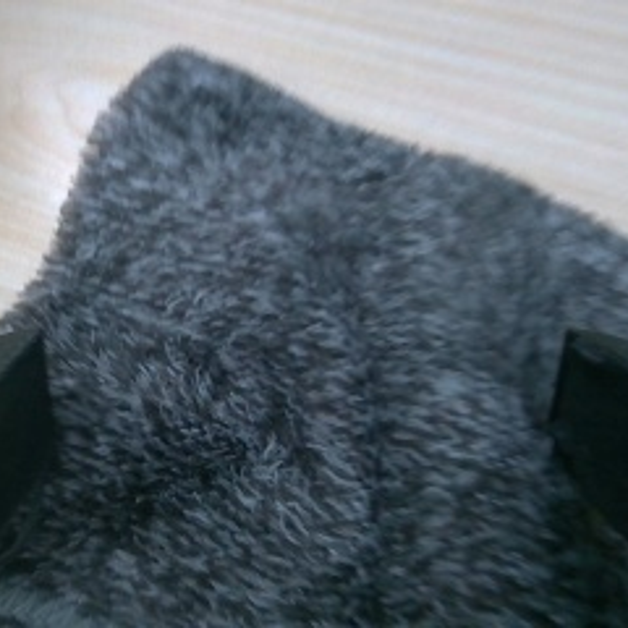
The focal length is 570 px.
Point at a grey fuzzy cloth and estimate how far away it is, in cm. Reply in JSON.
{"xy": [351, 365], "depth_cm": 10.5}
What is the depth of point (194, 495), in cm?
8.8
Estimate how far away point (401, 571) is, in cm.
9.2
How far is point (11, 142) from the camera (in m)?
0.158
